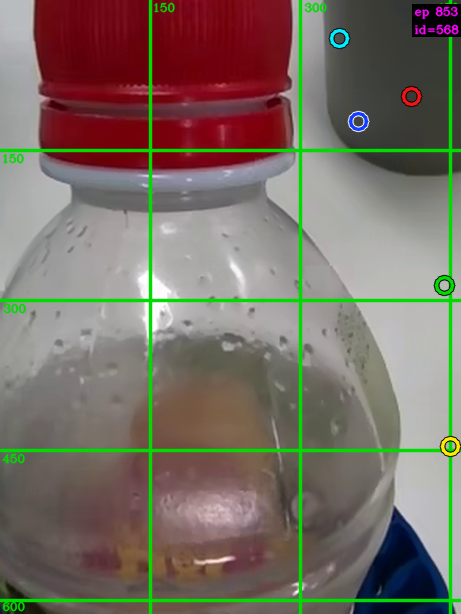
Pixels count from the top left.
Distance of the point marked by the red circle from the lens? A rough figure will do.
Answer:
417 mm.
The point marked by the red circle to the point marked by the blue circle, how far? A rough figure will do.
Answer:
64 mm.
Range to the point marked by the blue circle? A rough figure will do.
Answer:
477 mm.
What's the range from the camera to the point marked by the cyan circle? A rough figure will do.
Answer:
422 mm.
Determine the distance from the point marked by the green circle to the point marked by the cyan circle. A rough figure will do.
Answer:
191 mm.
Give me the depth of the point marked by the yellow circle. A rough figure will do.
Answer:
417 mm.
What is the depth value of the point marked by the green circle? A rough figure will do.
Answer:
464 mm.
